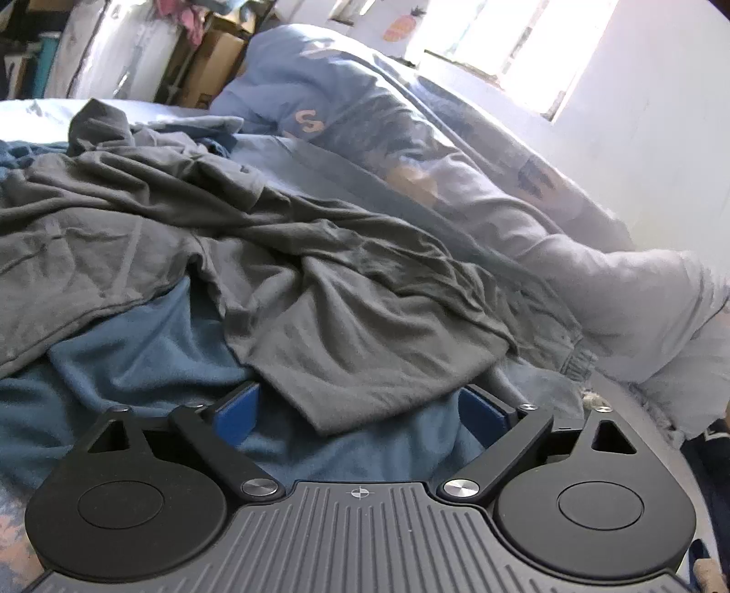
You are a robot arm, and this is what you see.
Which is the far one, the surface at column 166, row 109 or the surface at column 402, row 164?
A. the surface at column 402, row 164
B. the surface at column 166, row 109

B

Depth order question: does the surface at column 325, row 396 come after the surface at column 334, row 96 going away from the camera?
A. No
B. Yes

A

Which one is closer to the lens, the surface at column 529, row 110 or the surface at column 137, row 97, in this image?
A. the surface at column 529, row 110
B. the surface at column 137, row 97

B

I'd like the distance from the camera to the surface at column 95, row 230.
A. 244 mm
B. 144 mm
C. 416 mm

B

